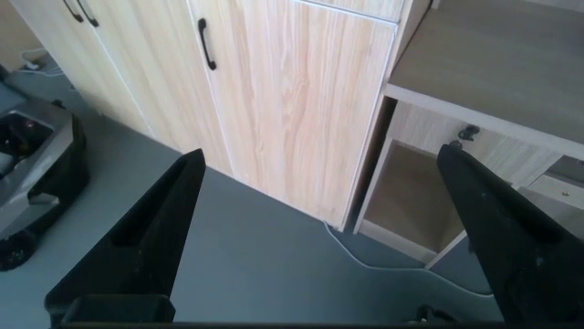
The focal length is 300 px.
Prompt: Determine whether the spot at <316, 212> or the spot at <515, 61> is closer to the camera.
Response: I'd say the spot at <515, 61>.

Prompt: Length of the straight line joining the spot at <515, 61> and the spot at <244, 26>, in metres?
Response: Best guess: 0.577 metres.

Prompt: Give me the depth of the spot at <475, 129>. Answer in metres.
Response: About 0.554 metres from the camera.

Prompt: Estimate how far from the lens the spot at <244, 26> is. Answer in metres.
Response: The spot at <244, 26> sits about 0.626 metres away.

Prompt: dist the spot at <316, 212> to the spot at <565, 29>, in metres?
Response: approx 0.826 metres

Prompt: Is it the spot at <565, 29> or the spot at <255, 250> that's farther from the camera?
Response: The spot at <255, 250> is the more distant one.

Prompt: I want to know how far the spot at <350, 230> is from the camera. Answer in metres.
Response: It's roughly 1.161 metres from the lens.

